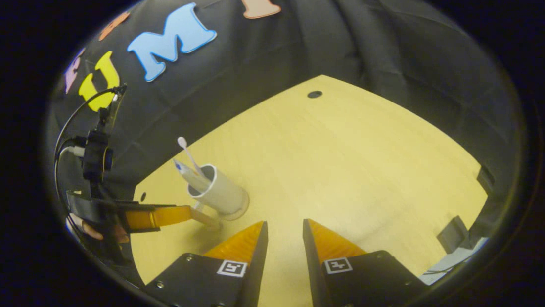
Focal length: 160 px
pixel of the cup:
<220, 191>
